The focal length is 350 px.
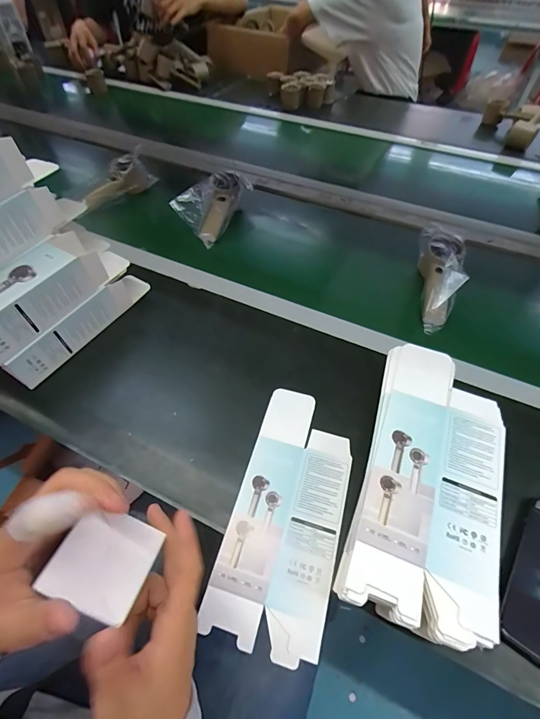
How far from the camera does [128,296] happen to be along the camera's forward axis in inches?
21.46

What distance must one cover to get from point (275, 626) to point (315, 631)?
0.037 meters

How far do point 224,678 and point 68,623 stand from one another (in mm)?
325

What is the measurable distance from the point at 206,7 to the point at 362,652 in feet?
7.045

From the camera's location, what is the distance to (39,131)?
988 millimetres

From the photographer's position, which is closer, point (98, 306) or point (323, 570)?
point (323, 570)

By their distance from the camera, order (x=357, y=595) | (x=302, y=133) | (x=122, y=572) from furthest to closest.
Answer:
(x=302, y=133)
(x=357, y=595)
(x=122, y=572)

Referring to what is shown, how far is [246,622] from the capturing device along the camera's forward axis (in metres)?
0.325

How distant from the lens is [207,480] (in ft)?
1.315

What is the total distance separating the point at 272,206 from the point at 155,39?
120.3 cm

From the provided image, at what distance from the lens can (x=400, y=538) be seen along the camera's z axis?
0.301 m

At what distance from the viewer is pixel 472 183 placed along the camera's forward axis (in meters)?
0.986

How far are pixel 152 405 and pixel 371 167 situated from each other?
53.71 inches

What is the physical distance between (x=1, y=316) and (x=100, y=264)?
0.459ft

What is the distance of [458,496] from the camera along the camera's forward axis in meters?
0.322

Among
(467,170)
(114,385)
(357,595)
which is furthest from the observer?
(467,170)

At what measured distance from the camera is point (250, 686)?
40.5 centimetres

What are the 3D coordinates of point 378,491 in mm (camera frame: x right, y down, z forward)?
(101, 122, 323)

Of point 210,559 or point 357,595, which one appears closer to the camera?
point 357,595

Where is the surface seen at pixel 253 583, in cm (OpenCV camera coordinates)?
(-1.6, 22.0, 34.1)

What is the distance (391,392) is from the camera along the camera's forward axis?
38.5 cm

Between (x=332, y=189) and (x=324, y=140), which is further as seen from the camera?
(x=324, y=140)

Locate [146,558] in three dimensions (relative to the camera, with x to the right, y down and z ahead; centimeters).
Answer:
(-8.6, 13.9, 24.2)
